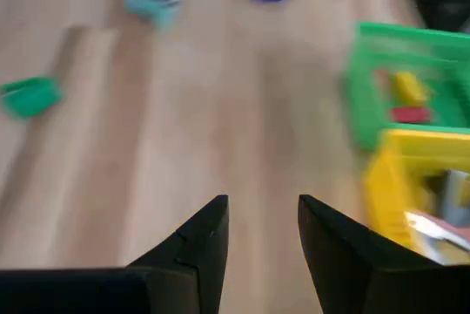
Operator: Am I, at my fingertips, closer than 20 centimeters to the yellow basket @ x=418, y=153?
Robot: yep
